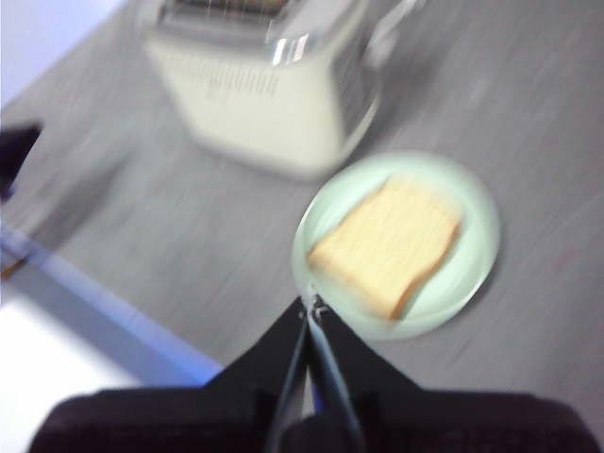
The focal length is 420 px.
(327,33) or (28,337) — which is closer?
(327,33)

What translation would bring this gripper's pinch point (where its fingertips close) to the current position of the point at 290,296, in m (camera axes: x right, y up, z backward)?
(-0.020, -0.050, -0.315)

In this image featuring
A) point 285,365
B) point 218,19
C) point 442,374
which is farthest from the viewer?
point 218,19

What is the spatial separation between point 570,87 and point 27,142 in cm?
64.8

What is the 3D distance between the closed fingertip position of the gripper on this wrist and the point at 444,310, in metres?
0.305

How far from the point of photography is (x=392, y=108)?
57.5cm

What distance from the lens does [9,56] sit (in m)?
0.886

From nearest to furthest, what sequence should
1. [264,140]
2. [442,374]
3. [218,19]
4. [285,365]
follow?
[285,365], [442,374], [218,19], [264,140]

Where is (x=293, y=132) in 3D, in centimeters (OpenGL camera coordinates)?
(-1.8, 10.0, -45.9)

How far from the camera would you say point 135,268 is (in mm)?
511

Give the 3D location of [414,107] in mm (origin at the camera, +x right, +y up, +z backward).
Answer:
(140, 157, -568)

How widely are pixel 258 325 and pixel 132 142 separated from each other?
37.2 cm

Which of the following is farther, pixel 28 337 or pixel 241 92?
pixel 28 337

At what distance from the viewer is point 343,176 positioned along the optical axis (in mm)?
491

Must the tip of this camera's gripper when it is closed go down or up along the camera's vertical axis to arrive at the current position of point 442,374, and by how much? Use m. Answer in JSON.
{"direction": "down", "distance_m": 0.106}

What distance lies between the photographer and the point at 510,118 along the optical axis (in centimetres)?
52.3

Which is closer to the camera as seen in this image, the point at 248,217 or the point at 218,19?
the point at 218,19

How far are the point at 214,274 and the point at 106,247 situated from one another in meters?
0.161

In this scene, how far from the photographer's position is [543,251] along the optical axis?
0.421 m

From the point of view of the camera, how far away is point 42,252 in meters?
0.558

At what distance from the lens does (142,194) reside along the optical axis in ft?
1.895

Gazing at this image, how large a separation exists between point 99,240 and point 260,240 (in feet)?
0.719

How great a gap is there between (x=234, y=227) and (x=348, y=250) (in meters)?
0.152

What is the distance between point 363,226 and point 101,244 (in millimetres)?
336

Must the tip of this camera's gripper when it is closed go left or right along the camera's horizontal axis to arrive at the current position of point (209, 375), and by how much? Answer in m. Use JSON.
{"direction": "left", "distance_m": 0.099}

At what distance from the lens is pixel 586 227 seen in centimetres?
42.4

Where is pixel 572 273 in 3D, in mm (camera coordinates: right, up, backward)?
(247, -45, -402)
